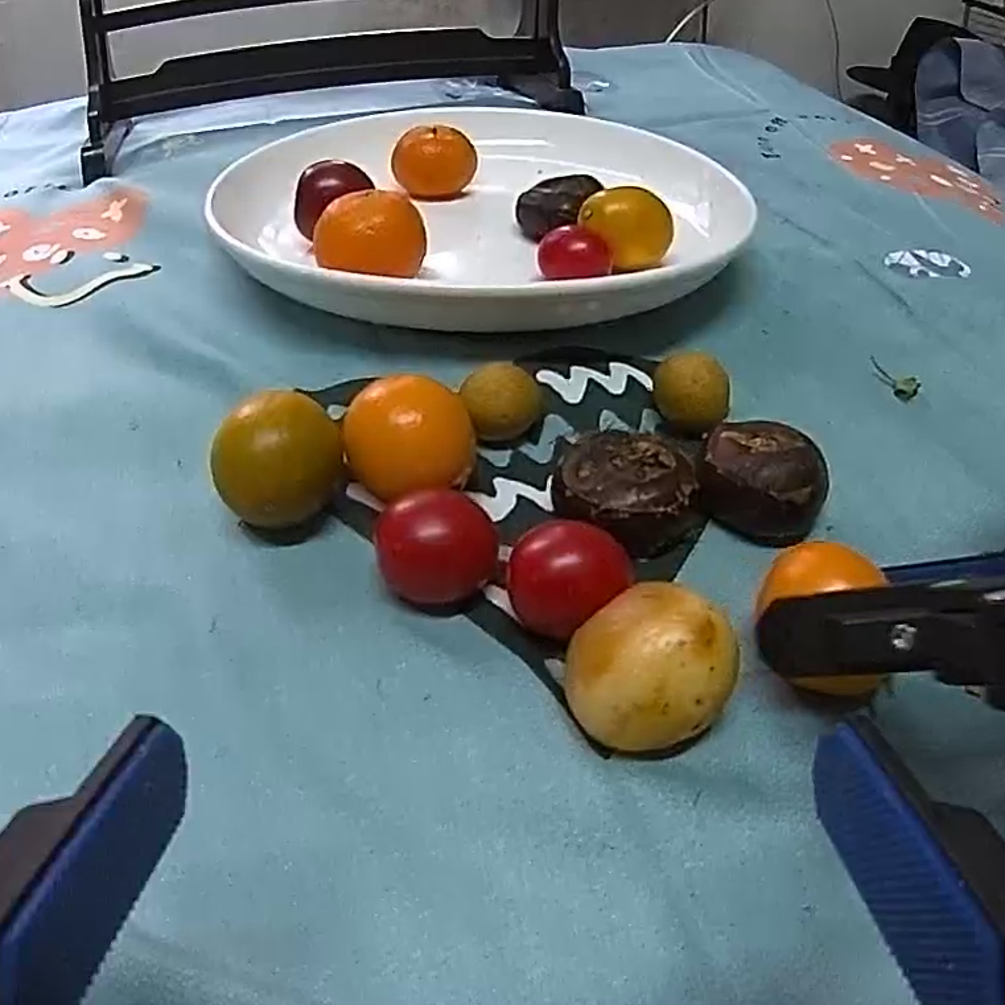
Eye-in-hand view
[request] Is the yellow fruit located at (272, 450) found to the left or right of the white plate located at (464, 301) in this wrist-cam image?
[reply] left
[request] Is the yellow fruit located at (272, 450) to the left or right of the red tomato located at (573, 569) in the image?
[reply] left
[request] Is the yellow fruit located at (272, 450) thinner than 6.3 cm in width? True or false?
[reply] true
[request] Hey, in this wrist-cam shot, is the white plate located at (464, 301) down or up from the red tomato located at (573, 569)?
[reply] up
